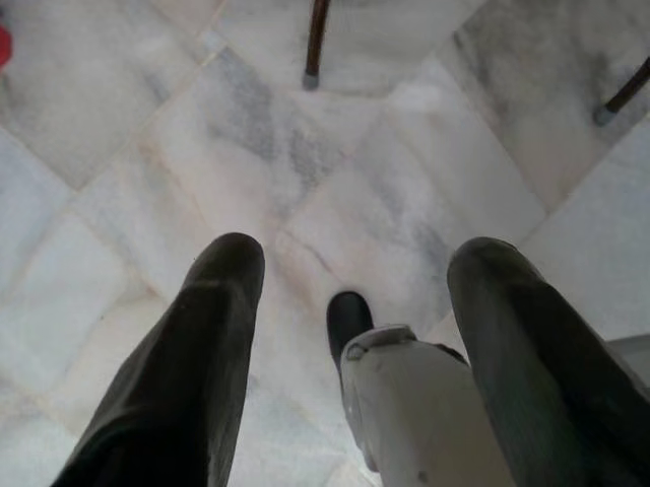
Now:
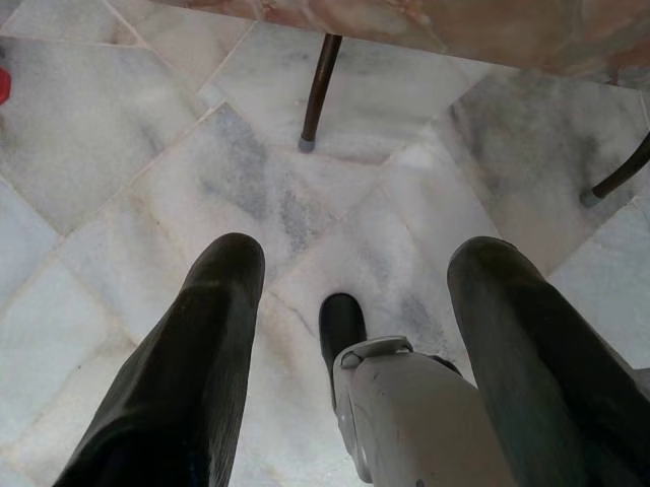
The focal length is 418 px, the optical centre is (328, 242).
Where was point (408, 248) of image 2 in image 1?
[420, 179]
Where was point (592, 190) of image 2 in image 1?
[605, 106]
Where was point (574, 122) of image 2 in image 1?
[582, 40]
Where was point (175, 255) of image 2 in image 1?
[187, 201]
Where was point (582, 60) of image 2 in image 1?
out of view
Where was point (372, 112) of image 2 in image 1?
[374, 44]
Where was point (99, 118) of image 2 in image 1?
[101, 71]
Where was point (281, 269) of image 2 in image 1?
[294, 208]
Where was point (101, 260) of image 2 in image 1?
[114, 211]
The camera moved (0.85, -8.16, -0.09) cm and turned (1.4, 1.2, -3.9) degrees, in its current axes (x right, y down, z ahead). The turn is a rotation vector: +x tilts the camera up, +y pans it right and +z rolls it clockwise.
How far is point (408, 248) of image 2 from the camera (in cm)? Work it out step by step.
Same point in image 1: (420, 179)
Lens distortion: small
Without the rotation = (420, 179) rotated by (-1.4, -1.2, 3.9) degrees = (414, 196)
Parallax in y = 196 - 248 = -52 px
Pixels from centre = 196 - 242 = -46 px
Depth = (focal length × move down - pixels from centre × move ahead) / parallax = (418 × (-8.16) - (-46) × (-0.09)) / (-52) = (-3410.88 - 4.14) / (-52) = -3415.02 / (-52) = 65.7 cm
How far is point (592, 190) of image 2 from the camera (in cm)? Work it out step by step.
Same point in image 1: (605, 106)
Lens distortion: small
Without the rotation = (605, 106) rotated by (-1.4, -1.2, 3.9) degrees = (599, 137)
Parallax in y = 137 - 190 = -53 px
Pixels from centre = 137 - 242 = -105 px
Depth = (focal length × move down - pixels from centre × move ahead) / parallax = (418 × (-8.16) - (-105) × (-0.09)) / (-53) = (-3410.88 - 9.45) / (-53) = -3420.33 / (-53) = 64.5 cm
